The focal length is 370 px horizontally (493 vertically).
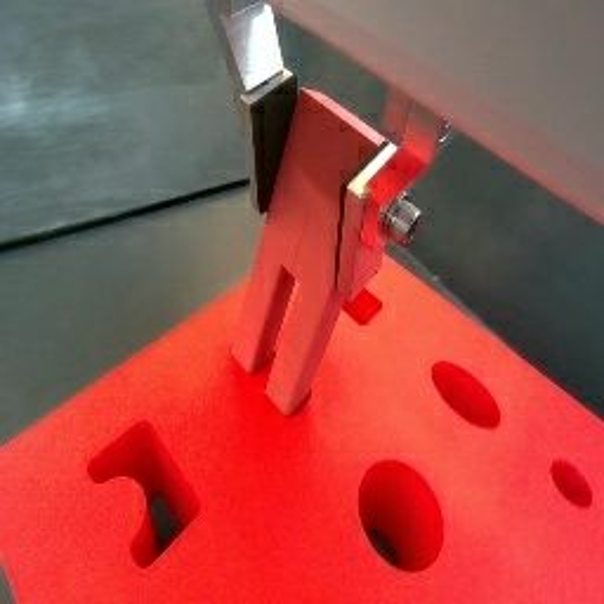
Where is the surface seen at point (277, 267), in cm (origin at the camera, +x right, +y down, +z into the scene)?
(-0.7, -1.1, 15.4)

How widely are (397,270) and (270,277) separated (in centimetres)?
11.9

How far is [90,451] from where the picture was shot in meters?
0.146

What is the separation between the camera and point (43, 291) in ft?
0.850

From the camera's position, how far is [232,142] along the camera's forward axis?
1.239 ft

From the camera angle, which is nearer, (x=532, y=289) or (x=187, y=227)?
(x=532, y=289)

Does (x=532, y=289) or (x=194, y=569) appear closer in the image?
(x=194, y=569)

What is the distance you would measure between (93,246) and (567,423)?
332 millimetres

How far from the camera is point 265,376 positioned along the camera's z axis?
0.179 metres

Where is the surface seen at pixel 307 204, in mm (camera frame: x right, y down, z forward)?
(5, -27, 138)

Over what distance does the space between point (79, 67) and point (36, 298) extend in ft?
0.519

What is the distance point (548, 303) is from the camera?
0.272 m

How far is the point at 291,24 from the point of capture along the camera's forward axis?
1.405 feet

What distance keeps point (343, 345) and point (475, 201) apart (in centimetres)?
18.1

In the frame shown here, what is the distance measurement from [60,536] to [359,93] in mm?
373

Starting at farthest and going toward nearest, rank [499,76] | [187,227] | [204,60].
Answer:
[204,60], [187,227], [499,76]

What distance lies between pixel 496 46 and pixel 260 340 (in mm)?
127

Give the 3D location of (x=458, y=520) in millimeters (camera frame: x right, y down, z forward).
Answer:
(68, 68, 151)

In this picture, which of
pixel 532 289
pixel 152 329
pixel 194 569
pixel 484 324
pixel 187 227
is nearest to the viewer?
pixel 194 569

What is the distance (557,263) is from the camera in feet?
0.873

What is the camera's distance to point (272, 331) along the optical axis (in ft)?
0.562

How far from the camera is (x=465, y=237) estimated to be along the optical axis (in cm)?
31.2

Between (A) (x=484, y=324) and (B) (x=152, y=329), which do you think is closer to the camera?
(B) (x=152, y=329)
